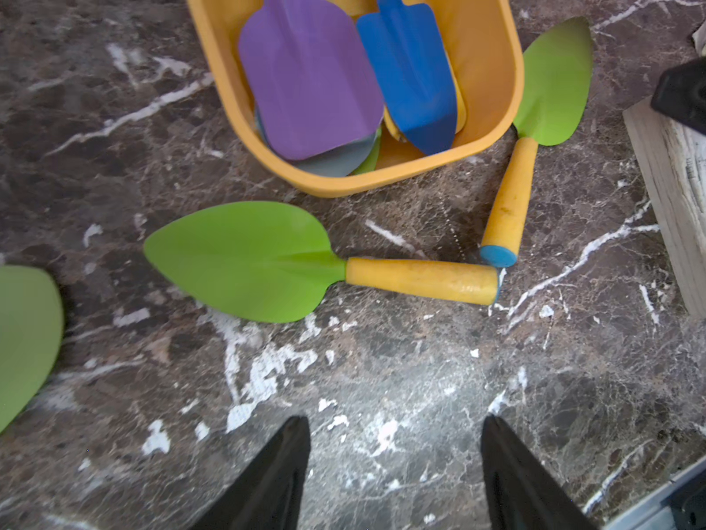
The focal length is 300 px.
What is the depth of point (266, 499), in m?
0.07
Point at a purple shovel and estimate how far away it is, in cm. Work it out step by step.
Position in the image: (303, 54)
Endpoints: (252, 91), (365, 51)
Size in pixels = √((365 − 252)² + (91 − 51)²) = 120 px
Real size ≈ 7.0 cm
Distance from the camera = focal length × real size ÷ size in pixels = 300 × 7.0 ÷ 120 = 17.5 cm
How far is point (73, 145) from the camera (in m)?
0.17
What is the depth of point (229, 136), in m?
0.20
